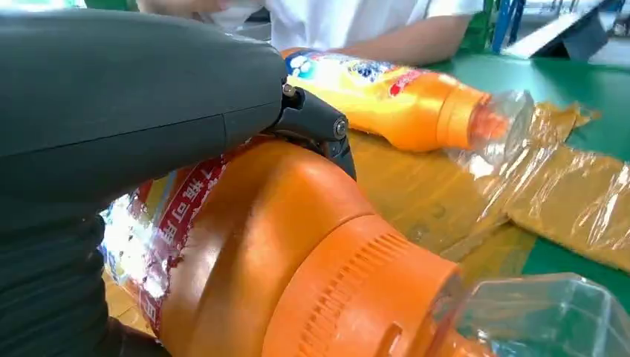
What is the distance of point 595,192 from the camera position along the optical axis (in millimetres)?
243

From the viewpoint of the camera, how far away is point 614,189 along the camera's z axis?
0.793 feet

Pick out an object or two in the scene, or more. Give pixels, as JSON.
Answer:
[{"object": "bottle", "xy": [282, 253]}]

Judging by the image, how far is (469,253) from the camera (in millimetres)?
218

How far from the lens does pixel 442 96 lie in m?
0.287

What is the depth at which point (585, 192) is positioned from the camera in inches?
9.62
